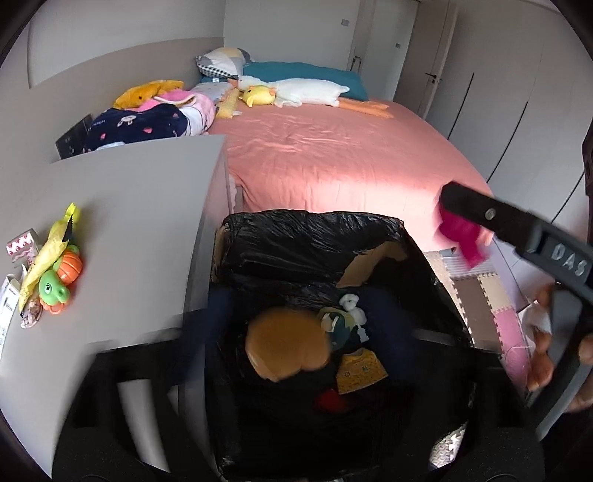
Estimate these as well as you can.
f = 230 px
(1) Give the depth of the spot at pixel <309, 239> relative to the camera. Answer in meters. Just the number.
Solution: 0.388
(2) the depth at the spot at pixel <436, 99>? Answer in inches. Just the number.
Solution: 77.5
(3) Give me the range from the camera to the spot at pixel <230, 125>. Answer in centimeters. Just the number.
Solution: 99.6
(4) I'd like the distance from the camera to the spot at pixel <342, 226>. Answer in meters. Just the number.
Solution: 0.383
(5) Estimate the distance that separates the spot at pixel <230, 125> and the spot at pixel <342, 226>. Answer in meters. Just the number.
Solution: 0.909
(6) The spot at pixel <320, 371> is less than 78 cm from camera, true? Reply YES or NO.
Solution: YES
